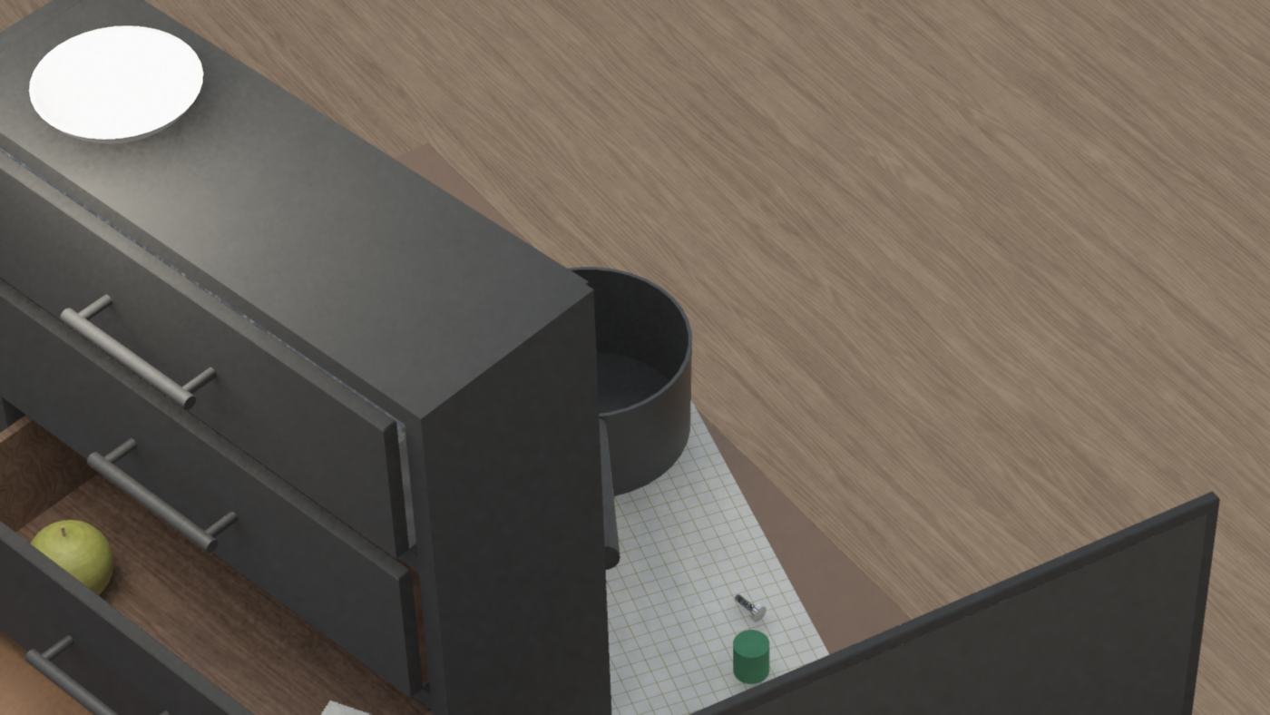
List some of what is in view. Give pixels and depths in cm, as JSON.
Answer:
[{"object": "bolt", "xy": [753, 609], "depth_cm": 279.1}]

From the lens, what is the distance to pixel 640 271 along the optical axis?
4.164m

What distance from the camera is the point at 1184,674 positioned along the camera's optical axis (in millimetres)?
2365

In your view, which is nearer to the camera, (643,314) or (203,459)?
(203,459)

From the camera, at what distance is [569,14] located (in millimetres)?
4494

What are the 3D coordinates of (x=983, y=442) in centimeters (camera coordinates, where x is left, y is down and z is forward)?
(-37.7, 9.2, 396.0)

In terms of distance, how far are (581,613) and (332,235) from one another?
348 millimetres

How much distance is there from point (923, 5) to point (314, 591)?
2.100 m

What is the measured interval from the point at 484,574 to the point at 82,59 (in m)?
0.466

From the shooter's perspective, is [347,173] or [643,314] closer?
[347,173]

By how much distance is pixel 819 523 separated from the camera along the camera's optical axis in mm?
3882

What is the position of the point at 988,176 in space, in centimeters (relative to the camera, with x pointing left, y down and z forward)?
(-41.2, -21.1, 426.5)

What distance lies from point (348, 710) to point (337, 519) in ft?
0.784

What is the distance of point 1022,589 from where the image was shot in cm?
221.5

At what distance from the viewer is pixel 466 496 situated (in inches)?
95.40

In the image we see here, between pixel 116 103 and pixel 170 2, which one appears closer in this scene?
pixel 116 103

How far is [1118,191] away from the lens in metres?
4.241

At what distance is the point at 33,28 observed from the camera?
2623 millimetres
